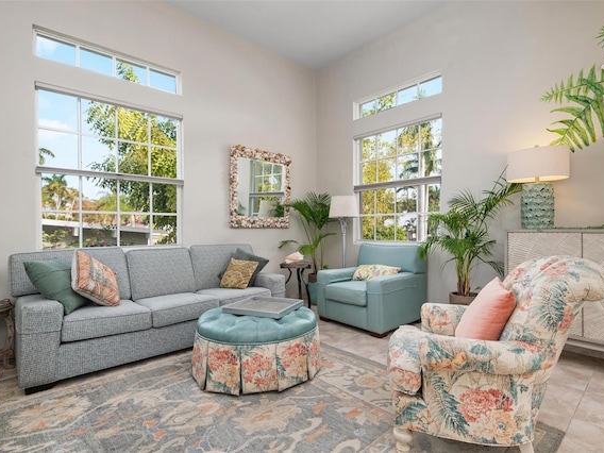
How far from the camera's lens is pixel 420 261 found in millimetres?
3750

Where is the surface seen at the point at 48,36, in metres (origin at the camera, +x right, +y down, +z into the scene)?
(-2.38, -1.79, 3.14)

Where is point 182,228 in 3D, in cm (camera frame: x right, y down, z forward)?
(-142, 2, 391)

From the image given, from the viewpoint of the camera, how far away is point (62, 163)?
3.21 meters

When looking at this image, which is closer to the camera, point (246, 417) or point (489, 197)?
point (246, 417)

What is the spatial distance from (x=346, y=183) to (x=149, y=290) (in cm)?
299

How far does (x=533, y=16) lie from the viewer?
307cm

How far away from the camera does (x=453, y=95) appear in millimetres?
3665

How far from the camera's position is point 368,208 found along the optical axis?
4.71m

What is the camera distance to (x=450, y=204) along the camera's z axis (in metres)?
3.67

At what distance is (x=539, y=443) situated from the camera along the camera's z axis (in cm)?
160

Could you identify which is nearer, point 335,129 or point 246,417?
point 246,417

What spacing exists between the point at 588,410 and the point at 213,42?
16.4 ft

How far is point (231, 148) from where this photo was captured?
14.1ft

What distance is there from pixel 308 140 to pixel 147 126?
242cm

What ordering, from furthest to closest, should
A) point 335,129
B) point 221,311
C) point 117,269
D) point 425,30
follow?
1. point 335,129
2. point 425,30
3. point 117,269
4. point 221,311

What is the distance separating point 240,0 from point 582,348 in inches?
188

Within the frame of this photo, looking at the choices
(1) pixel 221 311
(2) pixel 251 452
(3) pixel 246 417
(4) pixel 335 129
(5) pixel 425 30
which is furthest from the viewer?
(4) pixel 335 129

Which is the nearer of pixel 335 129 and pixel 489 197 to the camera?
pixel 489 197

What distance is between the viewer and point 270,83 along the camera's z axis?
476 cm

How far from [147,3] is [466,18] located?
352cm

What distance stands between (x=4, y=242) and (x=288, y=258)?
9.18 feet

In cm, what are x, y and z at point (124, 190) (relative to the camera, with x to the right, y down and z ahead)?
(-192, -39, 359)
